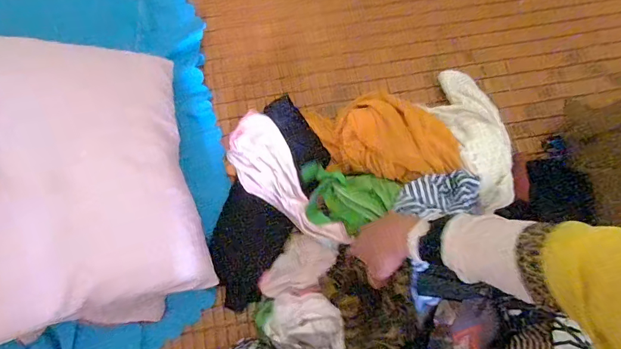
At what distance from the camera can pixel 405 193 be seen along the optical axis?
2.028ft

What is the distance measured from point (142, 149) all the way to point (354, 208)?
1.111ft

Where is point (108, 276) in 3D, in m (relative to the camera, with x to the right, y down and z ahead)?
(-0.284, 0.143, 0.553)

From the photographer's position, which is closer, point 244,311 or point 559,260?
point 559,260

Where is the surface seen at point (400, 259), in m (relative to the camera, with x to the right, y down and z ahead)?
(0.121, 0.115, 0.530)

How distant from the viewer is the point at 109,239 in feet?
1.84

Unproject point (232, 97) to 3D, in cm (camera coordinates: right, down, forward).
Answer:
(-16.1, -16.0, 81.7)

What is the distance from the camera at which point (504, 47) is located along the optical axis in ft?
2.75

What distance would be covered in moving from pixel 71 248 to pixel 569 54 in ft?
3.25

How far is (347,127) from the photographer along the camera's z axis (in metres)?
0.67

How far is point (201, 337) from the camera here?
2.244 feet

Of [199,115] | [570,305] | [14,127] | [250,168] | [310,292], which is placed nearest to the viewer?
[570,305]

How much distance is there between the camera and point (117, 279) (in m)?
0.56

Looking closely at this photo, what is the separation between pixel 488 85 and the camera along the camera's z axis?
0.83 m

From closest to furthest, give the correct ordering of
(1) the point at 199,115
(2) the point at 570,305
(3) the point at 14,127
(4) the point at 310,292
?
(2) the point at 570,305
(3) the point at 14,127
(4) the point at 310,292
(1) the point at 199,115

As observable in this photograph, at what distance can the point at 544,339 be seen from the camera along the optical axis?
0.52 meters

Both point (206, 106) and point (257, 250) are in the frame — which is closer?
point (257, 250)

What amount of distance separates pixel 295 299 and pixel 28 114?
1.523 feet

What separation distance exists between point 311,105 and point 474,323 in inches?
19.15

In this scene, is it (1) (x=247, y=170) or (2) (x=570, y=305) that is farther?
(1) (x=247, y=170)

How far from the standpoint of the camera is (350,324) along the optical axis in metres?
0.54

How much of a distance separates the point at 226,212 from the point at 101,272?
0.760ft

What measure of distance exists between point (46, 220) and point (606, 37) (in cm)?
114.8
